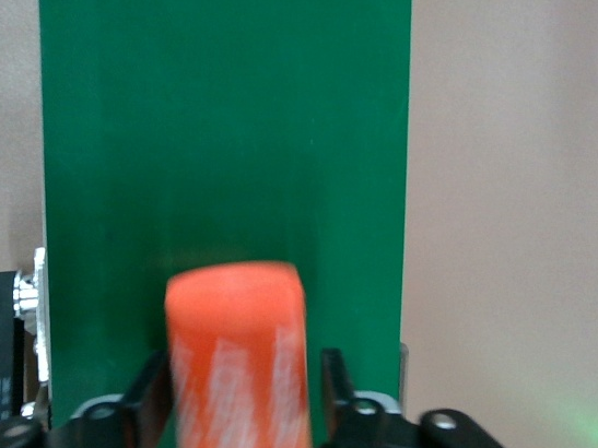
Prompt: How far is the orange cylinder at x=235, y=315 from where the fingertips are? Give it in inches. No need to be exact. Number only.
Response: 2

